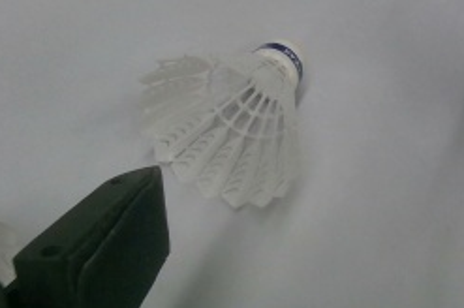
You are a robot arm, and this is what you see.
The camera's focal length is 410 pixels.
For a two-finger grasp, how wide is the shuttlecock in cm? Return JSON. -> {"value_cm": 6.8}
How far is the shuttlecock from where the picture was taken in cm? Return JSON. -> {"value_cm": 18.4}
